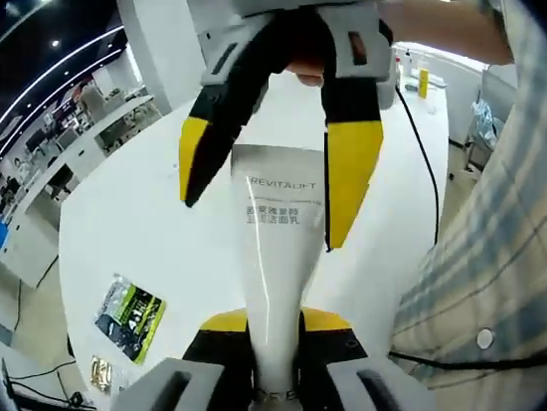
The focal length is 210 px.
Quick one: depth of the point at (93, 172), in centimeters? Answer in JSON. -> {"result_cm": 68.5}
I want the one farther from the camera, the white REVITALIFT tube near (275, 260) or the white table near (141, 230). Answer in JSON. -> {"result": "white table"}
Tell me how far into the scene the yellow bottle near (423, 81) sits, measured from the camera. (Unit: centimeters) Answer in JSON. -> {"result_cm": 59.6}
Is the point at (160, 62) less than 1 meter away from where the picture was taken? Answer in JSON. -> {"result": false}
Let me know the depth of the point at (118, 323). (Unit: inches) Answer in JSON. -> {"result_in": 9.2}
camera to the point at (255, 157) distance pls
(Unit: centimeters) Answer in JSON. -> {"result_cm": 11.3}
